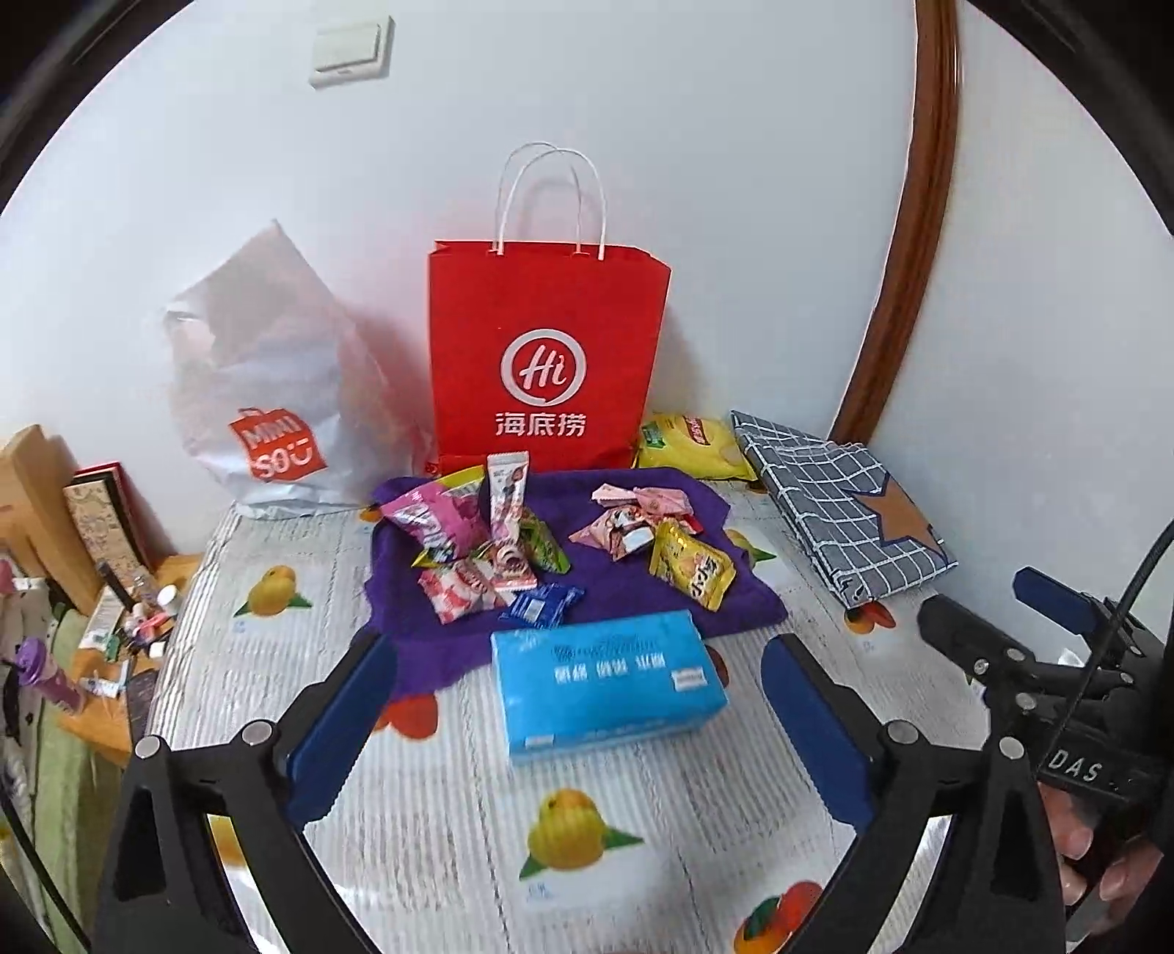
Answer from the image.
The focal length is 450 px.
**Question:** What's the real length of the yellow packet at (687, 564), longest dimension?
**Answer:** About 8.0 cm.

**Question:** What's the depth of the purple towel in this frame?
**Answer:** About 31.7 cm.

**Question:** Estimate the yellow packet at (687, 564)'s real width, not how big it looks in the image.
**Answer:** About 4.6 cm.

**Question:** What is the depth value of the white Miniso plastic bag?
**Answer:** About 32.8 cm.

